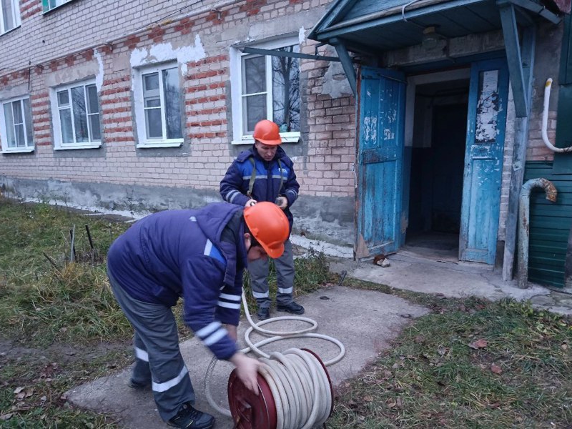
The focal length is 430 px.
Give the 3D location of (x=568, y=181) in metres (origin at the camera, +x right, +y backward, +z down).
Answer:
(2.83, -4.27, -0.33)

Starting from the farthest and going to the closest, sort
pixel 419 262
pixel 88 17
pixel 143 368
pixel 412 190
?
pixel 88 17 → pixel 412 190 → pixel 419 262 → pixel 143 368

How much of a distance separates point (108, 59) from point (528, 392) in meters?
9.32

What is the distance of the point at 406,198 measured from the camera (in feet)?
20.9

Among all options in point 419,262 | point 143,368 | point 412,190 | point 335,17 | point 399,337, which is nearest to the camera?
point 143,368

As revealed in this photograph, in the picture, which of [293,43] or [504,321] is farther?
[293,43]

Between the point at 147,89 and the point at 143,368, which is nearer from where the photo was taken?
the point at 143,368

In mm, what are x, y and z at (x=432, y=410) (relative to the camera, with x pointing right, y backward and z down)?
(908, -2650, 1212)

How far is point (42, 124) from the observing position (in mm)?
11179

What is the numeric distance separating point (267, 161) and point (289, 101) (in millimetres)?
2705

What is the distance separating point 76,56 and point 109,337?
8201 millimetres

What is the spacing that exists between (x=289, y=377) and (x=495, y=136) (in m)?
4.12

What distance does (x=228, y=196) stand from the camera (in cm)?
398

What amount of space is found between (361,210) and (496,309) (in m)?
2.03

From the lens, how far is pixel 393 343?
3.53 m

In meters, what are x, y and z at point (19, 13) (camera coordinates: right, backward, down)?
(-6.97, -11.44, -5.27)

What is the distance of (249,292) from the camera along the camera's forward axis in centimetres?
460

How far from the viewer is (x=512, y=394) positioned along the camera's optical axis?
277cm

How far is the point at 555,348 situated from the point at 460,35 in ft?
11.3

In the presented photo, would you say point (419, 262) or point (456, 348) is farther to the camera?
point (419, 262)

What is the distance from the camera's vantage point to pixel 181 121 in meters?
7.91

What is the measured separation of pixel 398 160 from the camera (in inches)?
236

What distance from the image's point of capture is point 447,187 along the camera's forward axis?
25.1 ft
